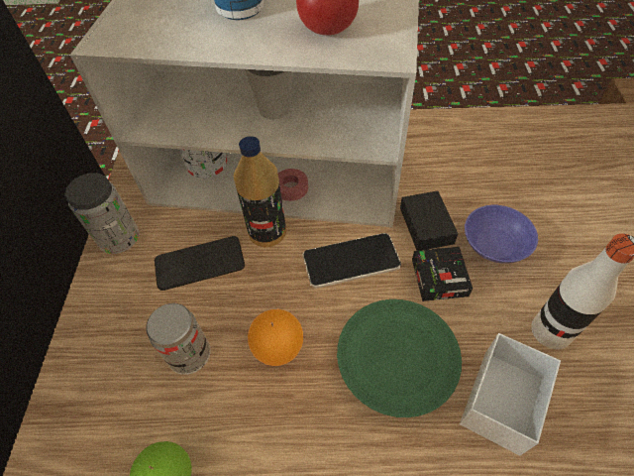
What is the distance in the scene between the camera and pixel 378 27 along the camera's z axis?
2.135 ft

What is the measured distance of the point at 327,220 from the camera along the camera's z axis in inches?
33.73

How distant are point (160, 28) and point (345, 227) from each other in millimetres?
431

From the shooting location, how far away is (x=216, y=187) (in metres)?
0.908

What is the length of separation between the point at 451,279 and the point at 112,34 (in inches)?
24.45

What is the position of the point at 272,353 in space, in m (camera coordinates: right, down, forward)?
(-0.061, 0.160, 0.652)

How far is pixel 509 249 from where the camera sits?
80.3cm

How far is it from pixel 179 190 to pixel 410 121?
0.504m

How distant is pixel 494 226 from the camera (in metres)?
0.830

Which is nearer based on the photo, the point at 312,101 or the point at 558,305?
the point at 558,305

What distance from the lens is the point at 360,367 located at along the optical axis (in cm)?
68.8

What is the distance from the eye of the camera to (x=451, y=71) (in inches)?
85.30

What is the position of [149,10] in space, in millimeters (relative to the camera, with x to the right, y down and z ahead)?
(-251, -340, 701)

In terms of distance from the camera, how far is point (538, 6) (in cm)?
246.6

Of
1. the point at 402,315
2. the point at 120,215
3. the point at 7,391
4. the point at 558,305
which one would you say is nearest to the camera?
the point at 558,305

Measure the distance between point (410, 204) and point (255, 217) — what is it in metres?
0.277

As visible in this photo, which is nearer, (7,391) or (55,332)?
(55,332)
